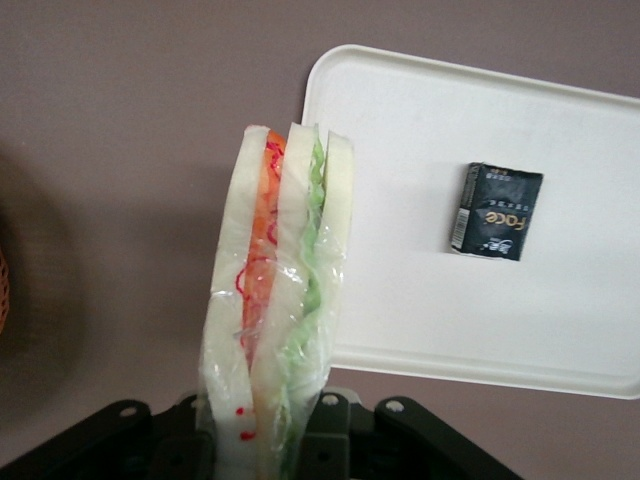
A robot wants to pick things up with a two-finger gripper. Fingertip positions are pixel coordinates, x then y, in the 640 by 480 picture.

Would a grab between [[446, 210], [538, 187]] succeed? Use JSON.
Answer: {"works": true}

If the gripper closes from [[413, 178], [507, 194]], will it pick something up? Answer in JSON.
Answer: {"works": false, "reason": "finger_hits_object"}

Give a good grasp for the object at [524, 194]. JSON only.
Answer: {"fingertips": [[478, 260], [503, 159]]}

